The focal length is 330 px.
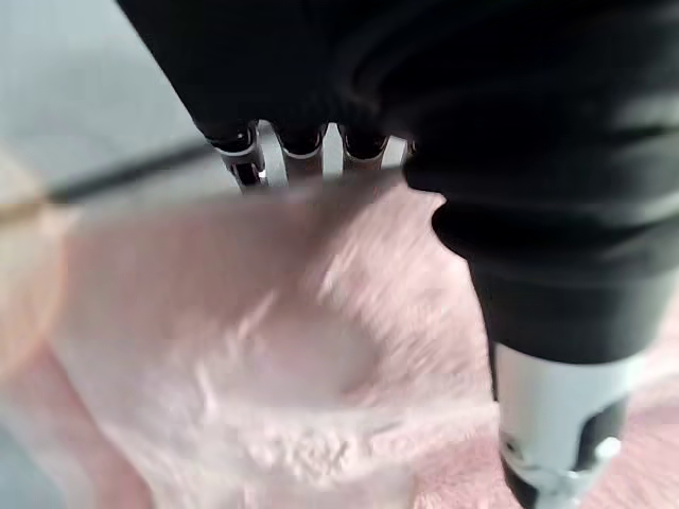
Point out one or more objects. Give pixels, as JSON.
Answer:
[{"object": "towel", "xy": [265, 349]}]

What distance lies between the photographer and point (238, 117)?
83 mm

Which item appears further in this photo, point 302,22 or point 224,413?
point 224,413

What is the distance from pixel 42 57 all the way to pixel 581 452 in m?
0.250

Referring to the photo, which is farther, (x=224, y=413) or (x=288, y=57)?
(x=224, y=413)

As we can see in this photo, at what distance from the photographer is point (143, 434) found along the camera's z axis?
176mm

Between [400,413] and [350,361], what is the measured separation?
0.111 feet

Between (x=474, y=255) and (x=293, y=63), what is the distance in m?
0.050

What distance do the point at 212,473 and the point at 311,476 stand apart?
0.174 ft

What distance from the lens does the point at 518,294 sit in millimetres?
62

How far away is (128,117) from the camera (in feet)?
0.528

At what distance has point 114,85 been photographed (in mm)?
157

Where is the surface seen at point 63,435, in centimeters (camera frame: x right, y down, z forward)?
(-16.8, 9.6, 19.9)

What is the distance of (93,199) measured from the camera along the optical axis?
0.171 meters

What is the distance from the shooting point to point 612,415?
69 millimetres

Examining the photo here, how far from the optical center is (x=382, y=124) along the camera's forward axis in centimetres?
6.4

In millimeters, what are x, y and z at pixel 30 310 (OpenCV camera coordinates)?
(-171, 20, 182)

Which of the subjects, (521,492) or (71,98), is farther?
(71,98)
